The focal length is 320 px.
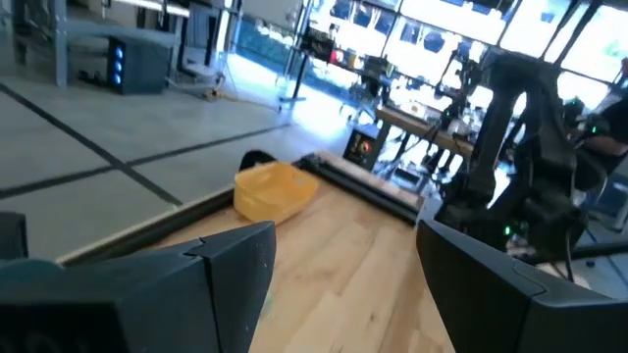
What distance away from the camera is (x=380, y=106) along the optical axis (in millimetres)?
2094

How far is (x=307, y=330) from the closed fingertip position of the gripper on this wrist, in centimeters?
33.1

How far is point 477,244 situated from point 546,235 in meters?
0.449

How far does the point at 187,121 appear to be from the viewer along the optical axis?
2.966 metres

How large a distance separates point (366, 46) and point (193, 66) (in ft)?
7.562

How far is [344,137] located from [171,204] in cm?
264.2

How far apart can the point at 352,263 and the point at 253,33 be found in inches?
192.80

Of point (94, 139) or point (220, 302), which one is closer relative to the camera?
point (220, 302)

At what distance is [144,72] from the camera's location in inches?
120.86

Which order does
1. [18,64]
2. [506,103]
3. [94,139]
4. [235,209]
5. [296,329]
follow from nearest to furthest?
[296,329], [235,209], [506,103], [94,139], [18,64]

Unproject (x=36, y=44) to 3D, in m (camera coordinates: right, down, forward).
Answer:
(-2.373, -1.144, 2.664)

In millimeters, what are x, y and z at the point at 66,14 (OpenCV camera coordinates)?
(-2041, -1348, 2558)

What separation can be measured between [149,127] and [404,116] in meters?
2.011

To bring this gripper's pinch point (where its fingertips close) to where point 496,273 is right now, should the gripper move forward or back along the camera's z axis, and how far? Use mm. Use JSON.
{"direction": "back", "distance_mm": 43}

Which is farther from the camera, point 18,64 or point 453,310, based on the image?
point 18,64

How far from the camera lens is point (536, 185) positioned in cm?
47.4

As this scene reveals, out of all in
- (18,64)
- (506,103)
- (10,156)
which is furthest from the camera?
(18,64)

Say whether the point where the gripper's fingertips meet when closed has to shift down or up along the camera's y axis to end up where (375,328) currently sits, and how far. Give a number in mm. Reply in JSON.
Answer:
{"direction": "down", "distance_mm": 184}

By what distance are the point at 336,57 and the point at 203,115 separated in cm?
209.2

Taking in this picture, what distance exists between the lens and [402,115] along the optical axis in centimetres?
207.4

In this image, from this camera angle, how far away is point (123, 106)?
276.9 centimetres

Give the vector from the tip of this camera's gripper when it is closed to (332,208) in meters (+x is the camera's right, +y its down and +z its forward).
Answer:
(0.022, 0.042, 0.573)

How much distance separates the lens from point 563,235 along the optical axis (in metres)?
0.432

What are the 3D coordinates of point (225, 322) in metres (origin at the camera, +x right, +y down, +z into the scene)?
(-0.019, 0.029, 0.065)

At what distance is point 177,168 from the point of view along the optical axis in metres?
2.200

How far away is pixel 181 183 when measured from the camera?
80.68 inches
